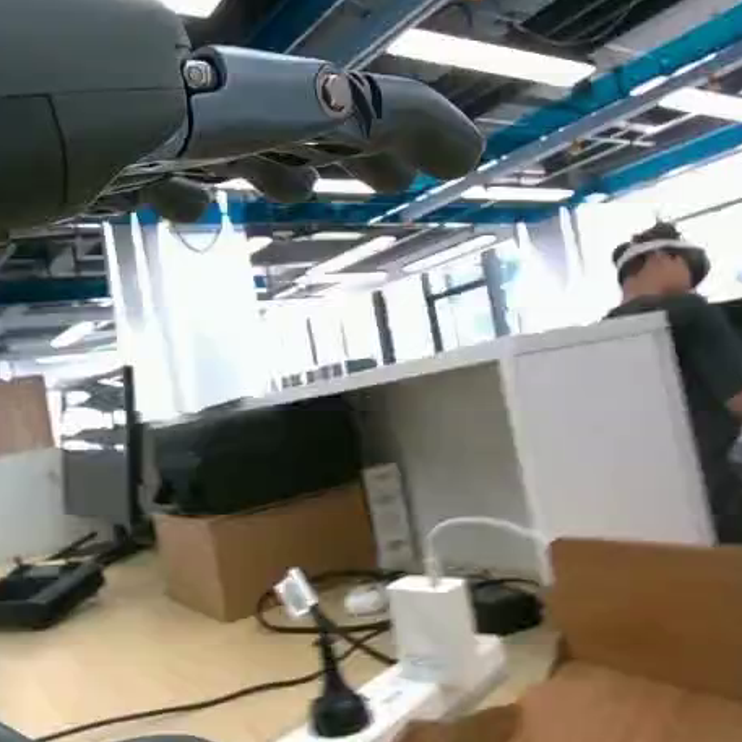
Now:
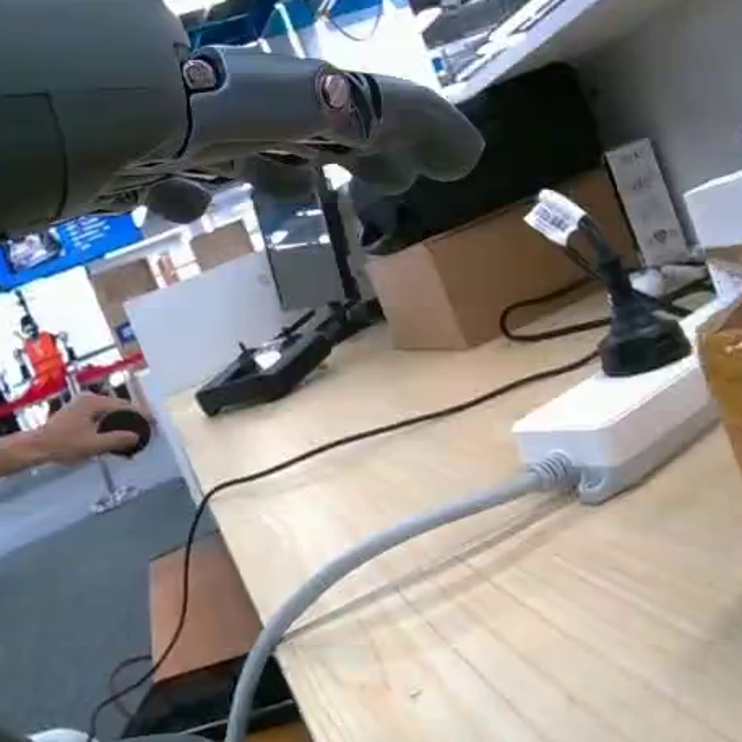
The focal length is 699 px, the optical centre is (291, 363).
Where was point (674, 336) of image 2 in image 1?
[362, 711]
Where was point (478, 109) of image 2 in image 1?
[271, 419]
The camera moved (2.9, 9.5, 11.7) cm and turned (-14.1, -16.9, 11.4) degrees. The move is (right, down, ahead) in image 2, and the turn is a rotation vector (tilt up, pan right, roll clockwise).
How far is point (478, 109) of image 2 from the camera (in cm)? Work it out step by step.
Match in image 1: (271, 419)
Lens distortion: small
Corrected for the turn = (271, 419) rotated by (14.1, 16.9, -11.4) degrees = (477, 226)
Disparity in y = 226 − 109 = 117 px
Pixels from centre = 226 − 363 = -137 px
Depth = (focal length × move down − pixels from centre × move ahead) ÷ disparity = (699 × 9.5 − (-137) × 11.7) ÷ 117 = (6640.5 − (-1602.9)) ÷ 117 = 8243.4 ÷ 117 = 70.5 cm
